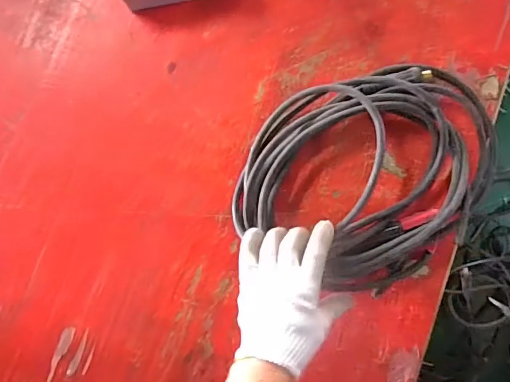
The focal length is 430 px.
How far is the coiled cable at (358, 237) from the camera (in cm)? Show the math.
Edge pixels: (238, 176), (491, 174)
Actual size ≈ 34.5 cm
Size in the image = √((491 - 238)² + (176 - 174)²) = 253 px
Distance = focal length × actual size / size in the image = 430 × 34.5 / 253 = 58.6 cm
